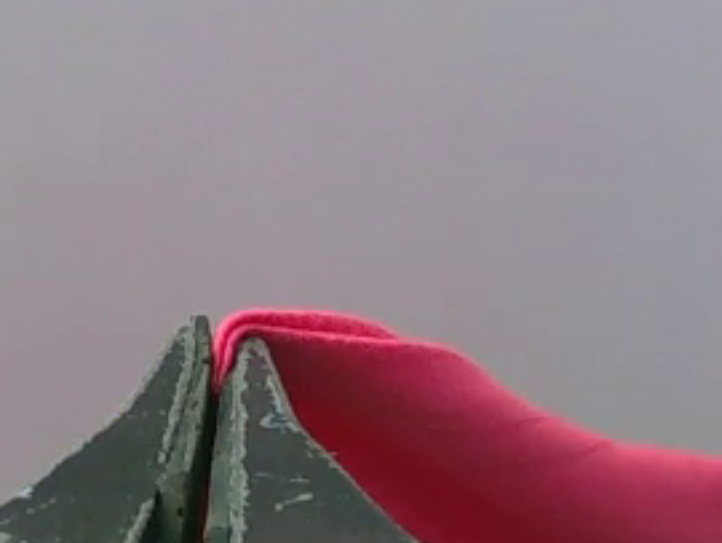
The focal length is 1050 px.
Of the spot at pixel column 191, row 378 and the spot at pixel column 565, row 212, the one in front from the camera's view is the spot at pixel column 191, row 378.
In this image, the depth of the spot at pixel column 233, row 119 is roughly 78.2 cm.
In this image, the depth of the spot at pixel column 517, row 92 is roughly 90.7 cm.
